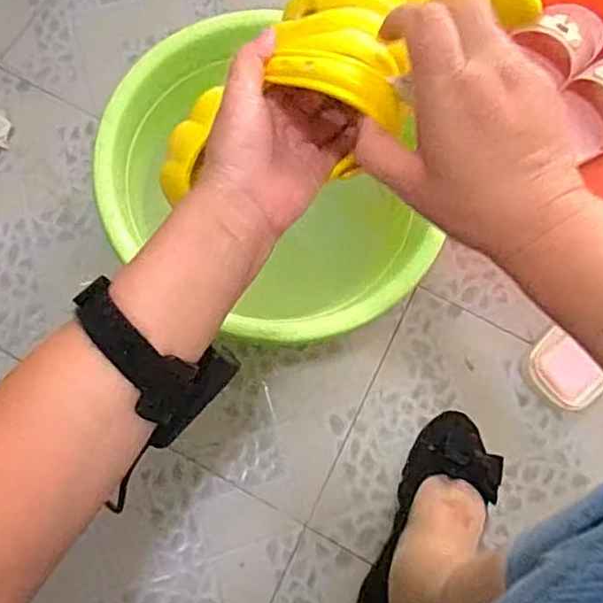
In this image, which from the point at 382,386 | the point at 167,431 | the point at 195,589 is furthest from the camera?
the point at 382,386

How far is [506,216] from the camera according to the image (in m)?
0.30

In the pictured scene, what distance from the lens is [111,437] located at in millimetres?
319

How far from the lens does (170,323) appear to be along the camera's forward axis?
32.7 cm

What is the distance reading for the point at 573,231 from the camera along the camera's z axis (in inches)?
11.65

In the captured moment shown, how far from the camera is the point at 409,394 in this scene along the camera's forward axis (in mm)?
746

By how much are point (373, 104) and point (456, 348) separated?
46.9 cm

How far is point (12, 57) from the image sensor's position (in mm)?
758

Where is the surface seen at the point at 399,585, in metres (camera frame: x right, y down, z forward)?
(0.087, 0.263, 0.635)

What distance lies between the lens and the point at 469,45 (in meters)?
0.29

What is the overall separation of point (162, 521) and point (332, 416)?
214 millimetres

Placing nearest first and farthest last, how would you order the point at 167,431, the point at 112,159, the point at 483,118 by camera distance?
the point at 483,118, the point at 167,431, the point at 112,159

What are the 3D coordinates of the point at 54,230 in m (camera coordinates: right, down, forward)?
(-0.295, -0.084, 0.722)

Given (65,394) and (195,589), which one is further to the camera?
(195,589)

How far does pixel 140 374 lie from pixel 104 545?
42.2cm

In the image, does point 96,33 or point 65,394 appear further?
point 96,33

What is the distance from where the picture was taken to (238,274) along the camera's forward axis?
34.9 centimetres

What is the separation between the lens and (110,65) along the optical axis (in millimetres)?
781

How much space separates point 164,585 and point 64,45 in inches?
25.78

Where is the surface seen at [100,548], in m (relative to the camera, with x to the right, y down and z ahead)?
(-0.210, 0.254, 0.662)

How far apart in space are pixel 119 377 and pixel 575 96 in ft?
2.53

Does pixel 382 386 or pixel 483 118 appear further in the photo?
pixel 382 386

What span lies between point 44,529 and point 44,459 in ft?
0.11
